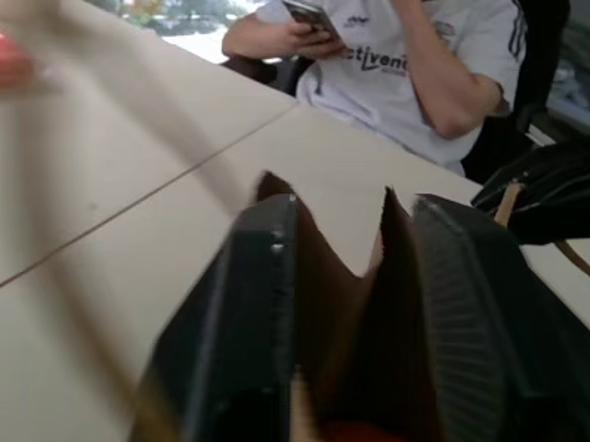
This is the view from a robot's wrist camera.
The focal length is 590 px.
Is pixel column 408, row 76 nearer to the point the photo was taken from than pixel column 144, row 212? Return a boolean. Answer: False
Is pixel column 399, row 8 nearer to the point the photo was taken from than pixel column 530, row 33? Return a boolean. Answer: True
Tell me the distance between the camera and pixel column 345, row 89. Give it in centimeters. Answer: As far as I can tell, pixel column 345, row 89 is 106.2 cm from the camera.
Is pixel column 496, row 51 at less than 42 cm from the camera? Return a boolean. Answer: False
If I drew a straight line from pixel column 530, row 33 to pixel column 438, row 130, how long would it be, in centimeters? Answer: A string stretched from pixel column 530, row 33 to pixel column 438, row 130 would measure 32.4 cm.
